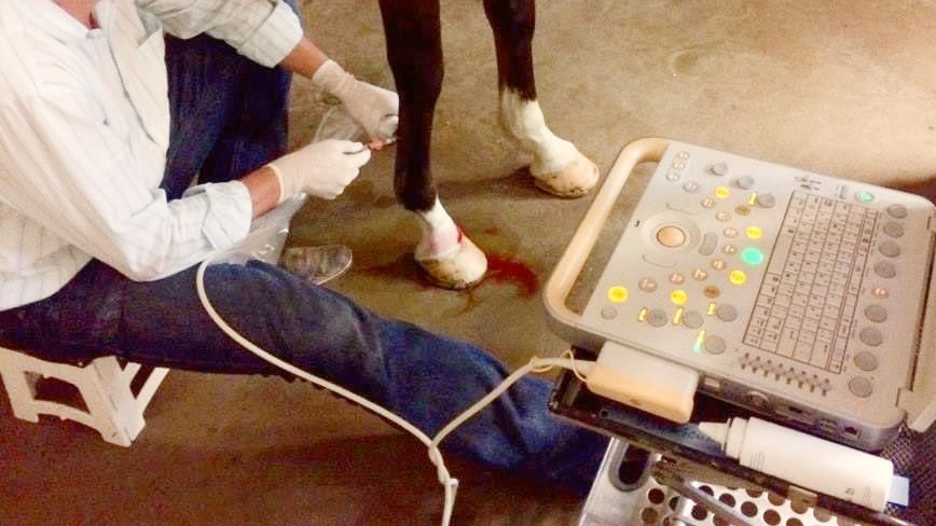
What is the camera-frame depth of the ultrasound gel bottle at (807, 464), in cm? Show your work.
Edges: (698, 427), (891, 489)
Real span across the line of sight ≈ 15.2 cm
Span in the image = √((891 - 698)² + (489 - 427)²) = 203 px
Focal length ≈ 860 px
Depth = focal length · real span / span in the image = 860 · 15.2 / 203 = 64.4 cm
